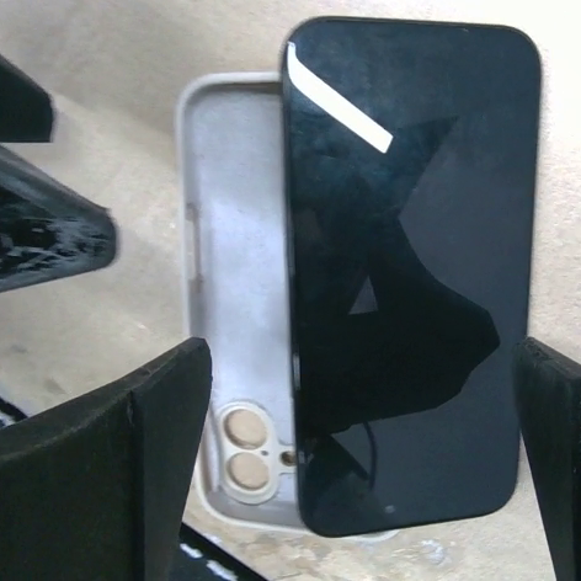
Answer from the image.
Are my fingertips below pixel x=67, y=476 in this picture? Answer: no
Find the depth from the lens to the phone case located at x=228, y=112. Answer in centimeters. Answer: 16.8 cm
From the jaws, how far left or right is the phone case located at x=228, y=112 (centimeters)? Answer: left by 4.2 cm
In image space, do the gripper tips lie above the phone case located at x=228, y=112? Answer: no
